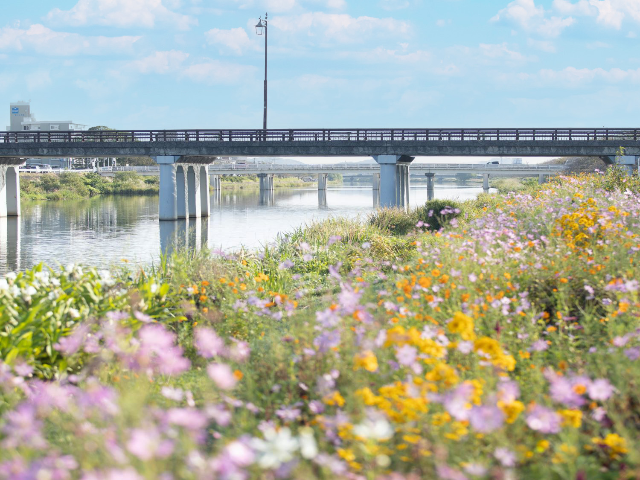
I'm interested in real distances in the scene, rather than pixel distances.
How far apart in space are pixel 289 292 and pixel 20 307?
4739 mm

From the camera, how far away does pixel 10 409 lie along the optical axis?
5.43 metres

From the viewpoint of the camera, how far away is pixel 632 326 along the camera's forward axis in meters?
6.49

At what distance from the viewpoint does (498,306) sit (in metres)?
7.30

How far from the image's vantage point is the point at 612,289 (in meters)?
7.28

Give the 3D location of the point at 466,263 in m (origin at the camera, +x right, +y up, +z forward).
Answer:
(1.89, -0.30, 9.08)

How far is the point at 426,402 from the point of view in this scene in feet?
13.7

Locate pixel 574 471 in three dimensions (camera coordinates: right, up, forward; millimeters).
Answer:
(1489, -1353, 4089)

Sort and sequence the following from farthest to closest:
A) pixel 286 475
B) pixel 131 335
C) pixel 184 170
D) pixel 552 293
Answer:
1. pixel 184 170
2. pixel 552 293
3. pixel 131 335
4. pixel 286 475

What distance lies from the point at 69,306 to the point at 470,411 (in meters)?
5.06

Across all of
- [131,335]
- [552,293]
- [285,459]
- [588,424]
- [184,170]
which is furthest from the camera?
[184,170]

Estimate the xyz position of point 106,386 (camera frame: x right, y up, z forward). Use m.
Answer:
(-1.81, -1.24, 5.96)

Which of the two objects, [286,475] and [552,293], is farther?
[552,293]

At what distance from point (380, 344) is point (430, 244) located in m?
8.22

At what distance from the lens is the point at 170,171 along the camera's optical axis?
45.2 m

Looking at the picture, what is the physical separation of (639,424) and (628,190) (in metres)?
15.1

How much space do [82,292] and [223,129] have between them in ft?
127

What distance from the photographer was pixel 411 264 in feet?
36.8

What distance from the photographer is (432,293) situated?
7.54 metres

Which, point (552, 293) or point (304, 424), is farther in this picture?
point (552, 293)

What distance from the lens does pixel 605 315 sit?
26.9ft

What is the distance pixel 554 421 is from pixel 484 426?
831mm

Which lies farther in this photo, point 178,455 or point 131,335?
point 131,335
